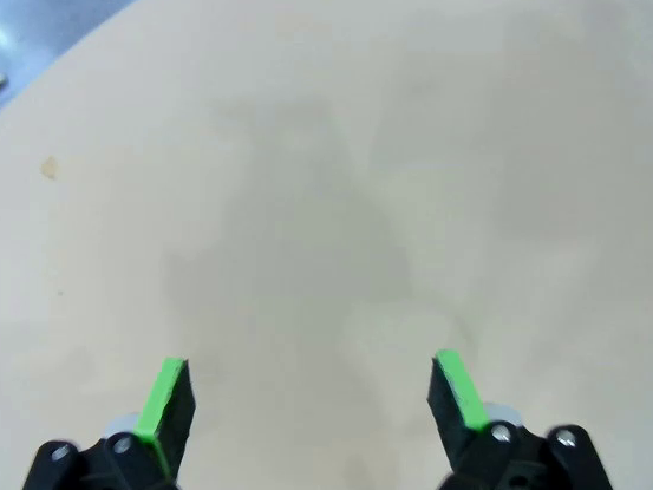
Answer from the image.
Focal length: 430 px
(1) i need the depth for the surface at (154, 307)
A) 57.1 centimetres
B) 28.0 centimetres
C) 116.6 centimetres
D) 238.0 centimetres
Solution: B
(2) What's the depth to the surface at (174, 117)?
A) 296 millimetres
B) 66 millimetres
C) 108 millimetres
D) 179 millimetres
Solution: A
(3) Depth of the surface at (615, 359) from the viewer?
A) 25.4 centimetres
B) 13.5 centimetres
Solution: A
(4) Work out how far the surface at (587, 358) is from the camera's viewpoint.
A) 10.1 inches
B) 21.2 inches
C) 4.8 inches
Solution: A
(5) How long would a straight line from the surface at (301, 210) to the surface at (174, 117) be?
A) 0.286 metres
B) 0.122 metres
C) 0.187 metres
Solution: B
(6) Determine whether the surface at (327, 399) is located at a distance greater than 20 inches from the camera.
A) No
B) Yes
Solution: A
